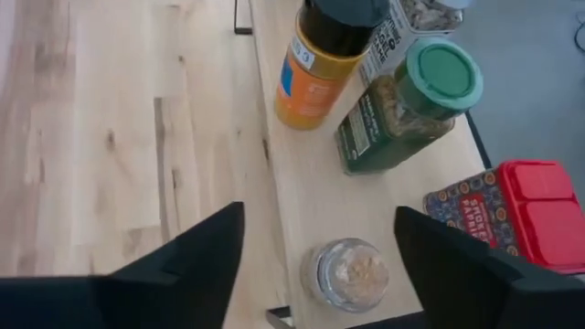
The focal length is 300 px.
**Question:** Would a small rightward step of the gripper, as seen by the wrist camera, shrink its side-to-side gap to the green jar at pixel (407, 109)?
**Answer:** Yes.

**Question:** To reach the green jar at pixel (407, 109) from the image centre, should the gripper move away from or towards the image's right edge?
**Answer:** Towards.

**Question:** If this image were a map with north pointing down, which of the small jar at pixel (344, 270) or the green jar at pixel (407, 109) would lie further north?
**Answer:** The small jar.

